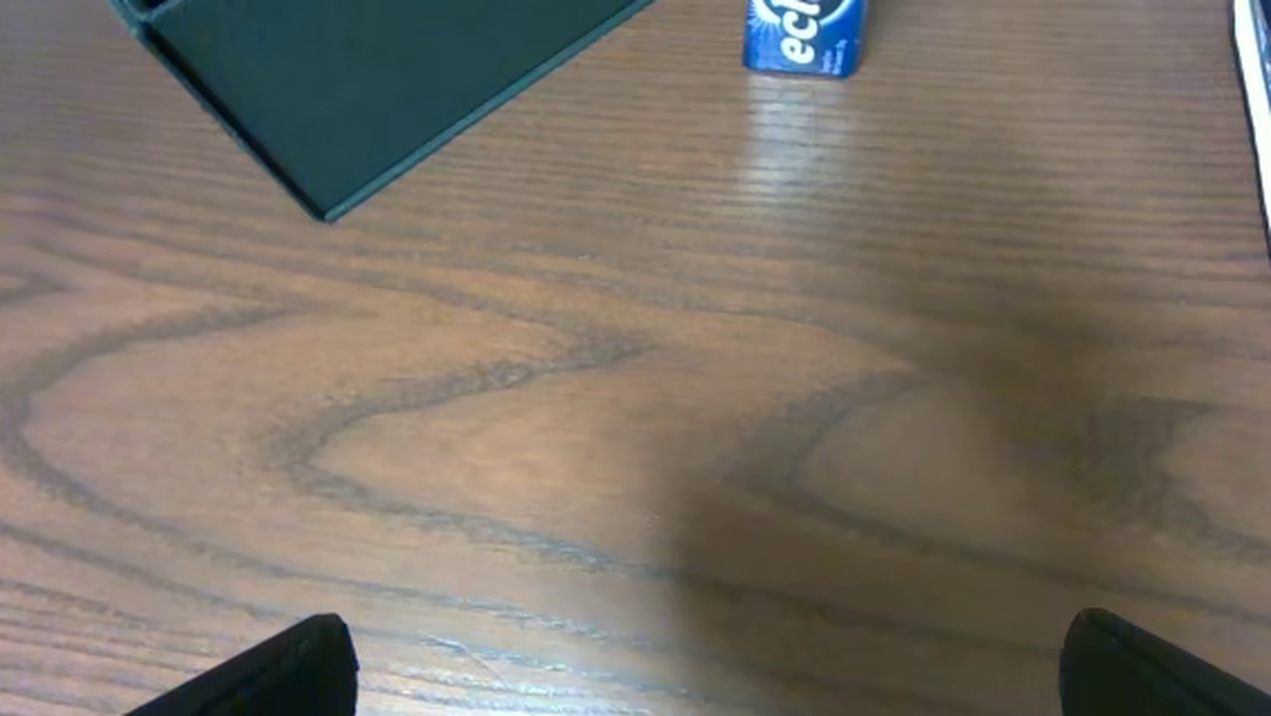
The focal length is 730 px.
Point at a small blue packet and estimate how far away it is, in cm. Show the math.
Pixel: (797, 52)
Edges: (745, 39), (862, 39)
Apparent span = 862 - 745 = 117 px
Physical span ≈ 3.7 cm
Depth = focal length · physical span / apparent span = 730 · 3.7 / 117 = 23.1 cm
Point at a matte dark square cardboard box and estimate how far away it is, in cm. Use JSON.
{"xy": [340, 82], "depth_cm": 21.1}
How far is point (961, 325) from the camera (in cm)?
21.2
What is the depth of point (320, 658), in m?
0.090
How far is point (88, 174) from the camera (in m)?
0.250
